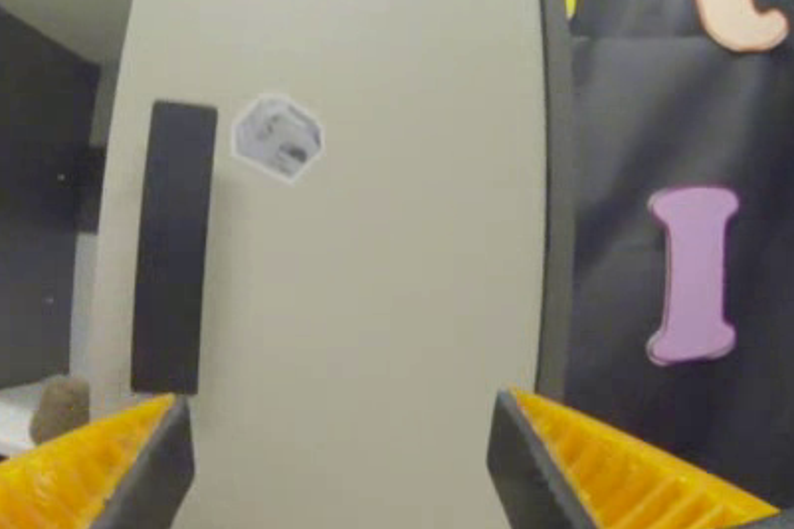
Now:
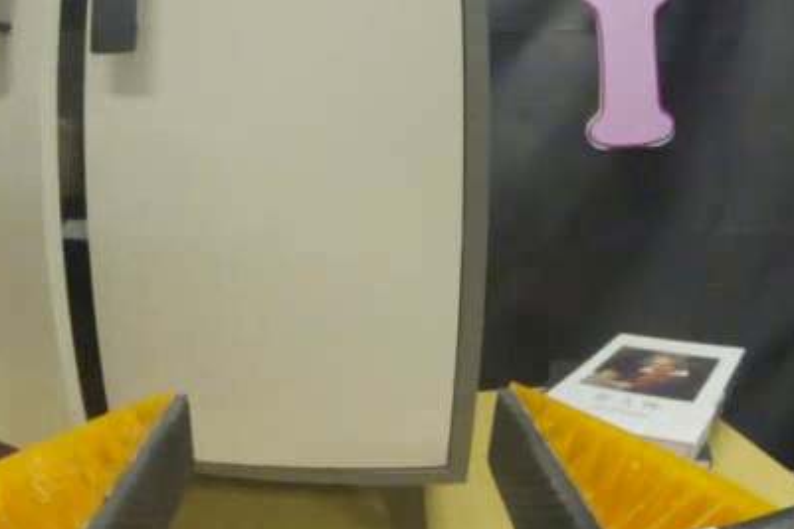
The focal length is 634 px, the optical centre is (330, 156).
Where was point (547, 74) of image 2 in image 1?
[613, 293]
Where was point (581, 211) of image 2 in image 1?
[635, 425]
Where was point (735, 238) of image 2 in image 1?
[787, 441]
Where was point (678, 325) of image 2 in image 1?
hidden
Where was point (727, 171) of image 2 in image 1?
[786, 377]
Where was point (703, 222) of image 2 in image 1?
[757, 429]
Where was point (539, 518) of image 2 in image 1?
on the gripper
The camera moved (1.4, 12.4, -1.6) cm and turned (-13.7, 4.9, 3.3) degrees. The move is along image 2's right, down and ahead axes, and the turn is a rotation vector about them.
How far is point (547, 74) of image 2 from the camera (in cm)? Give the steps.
Same point in image 1: (613, 293)
Lens distortion: too large to triangulate
Estimated depth: about 87.9 cm
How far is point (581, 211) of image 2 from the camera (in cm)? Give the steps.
Same point in image 1: (635, 425)
Lens distortion: too large to triangulate
Estimated depth: about 88.2 cm
